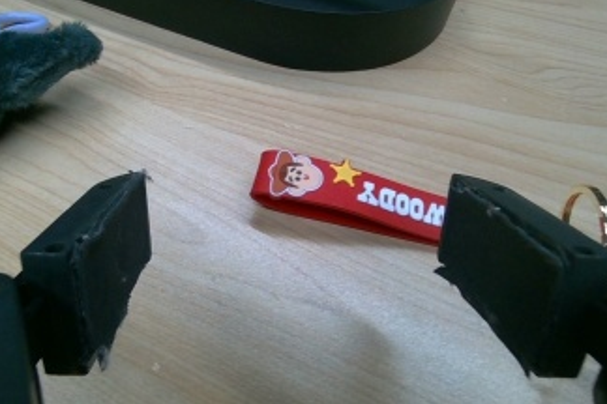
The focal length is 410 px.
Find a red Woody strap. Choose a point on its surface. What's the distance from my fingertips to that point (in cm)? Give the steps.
Where the fingertips would meet: pixel (293, 206), depth ≈ 11.2 cm
Red Woody strap: pixel (313, 187), depth ≈ 13.1 cm
Ahead = object depth - fingertip depth = 13.1 - 11.2 = 1.9 cm
Right of the fingertips ≈ 0.8 cm
Down from the fingertips ≈ -0.5 cm
Total distance = √(ahead² + right² + down²) = √(1.9² + 0.8² + (-0.5)²) = 2.1 cm
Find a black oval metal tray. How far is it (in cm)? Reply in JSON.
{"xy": [308, 14], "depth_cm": 16.7}
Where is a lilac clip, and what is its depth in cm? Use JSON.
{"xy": [12, 21], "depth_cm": 19.8}
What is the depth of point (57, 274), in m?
0.063
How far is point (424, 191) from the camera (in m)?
0.137
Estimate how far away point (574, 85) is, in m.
0.191
